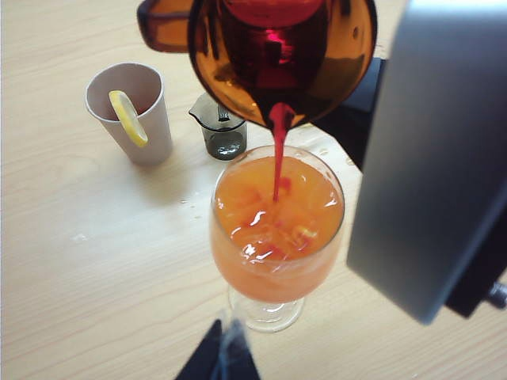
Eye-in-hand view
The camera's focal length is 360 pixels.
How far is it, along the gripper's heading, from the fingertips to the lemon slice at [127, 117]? 22.8 centimetres forward.
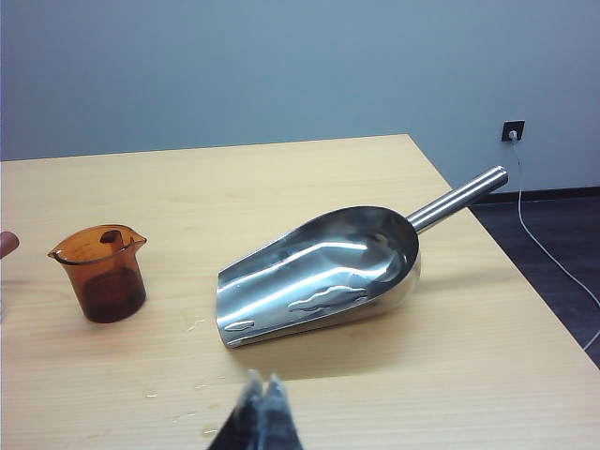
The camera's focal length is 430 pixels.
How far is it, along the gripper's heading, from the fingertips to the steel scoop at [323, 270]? 22.3 centimetres forward.
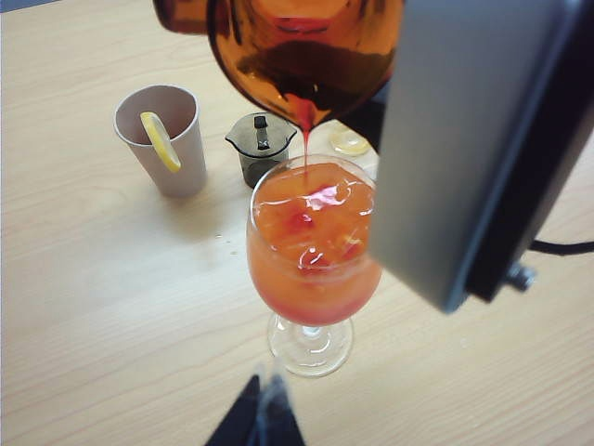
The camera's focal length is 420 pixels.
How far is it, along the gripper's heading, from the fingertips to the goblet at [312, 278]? 8.5 centimetres forward.
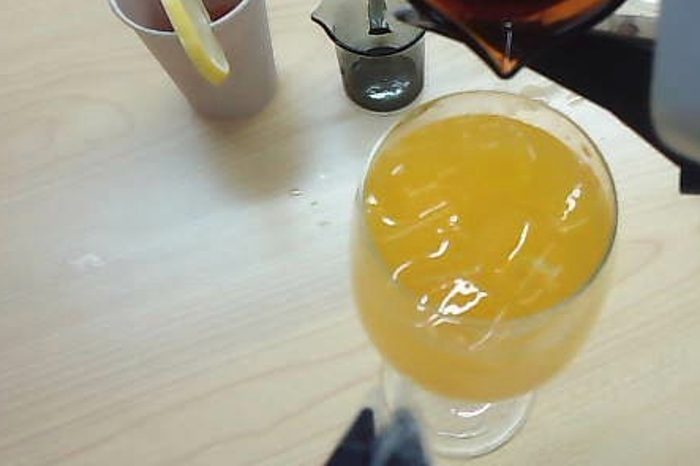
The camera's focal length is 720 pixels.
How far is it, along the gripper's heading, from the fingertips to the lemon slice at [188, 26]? 22.7 centimetres forward.
